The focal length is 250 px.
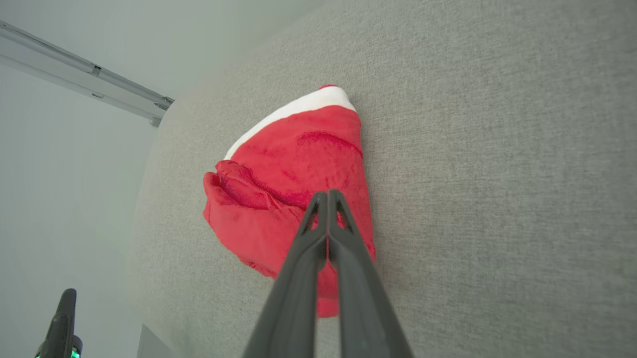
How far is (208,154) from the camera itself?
1.202ft

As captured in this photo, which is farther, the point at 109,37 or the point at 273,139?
the point at 109,37

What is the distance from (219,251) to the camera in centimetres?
28.9

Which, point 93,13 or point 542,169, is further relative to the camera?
point 93,13

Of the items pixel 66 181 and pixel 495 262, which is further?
pixel 66 181

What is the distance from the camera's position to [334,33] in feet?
0.893

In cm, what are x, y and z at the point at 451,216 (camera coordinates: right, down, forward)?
(8.2, 2.3, 15.2)

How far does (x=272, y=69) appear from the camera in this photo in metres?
0.326

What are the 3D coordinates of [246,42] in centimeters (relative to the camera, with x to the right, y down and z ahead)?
(-23.1, -43.5, 77.5)

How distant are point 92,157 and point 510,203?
1.279 metres

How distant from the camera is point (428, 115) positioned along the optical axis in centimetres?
17.6

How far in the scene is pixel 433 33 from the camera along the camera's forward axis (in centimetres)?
19.4

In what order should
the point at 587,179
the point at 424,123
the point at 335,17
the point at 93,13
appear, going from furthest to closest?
1. the point at 93,13
2. the point at 335,17
3. the point at 424,123
4. the point at 587,179

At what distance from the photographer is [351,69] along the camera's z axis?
0.235 m

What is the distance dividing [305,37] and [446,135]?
0.232 meters

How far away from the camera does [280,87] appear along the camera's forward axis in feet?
0.977

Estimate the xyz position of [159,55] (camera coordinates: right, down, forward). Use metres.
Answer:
(-0.585, -0.452, 0.878)

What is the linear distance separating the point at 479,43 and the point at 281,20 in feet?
2.154

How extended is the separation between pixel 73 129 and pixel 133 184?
0.293 metres

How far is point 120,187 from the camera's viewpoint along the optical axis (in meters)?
0.992

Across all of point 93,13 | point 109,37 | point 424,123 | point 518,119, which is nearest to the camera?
point 518,119

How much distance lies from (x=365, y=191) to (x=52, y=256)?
111.1 centimetres

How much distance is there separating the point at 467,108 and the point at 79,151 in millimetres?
1258
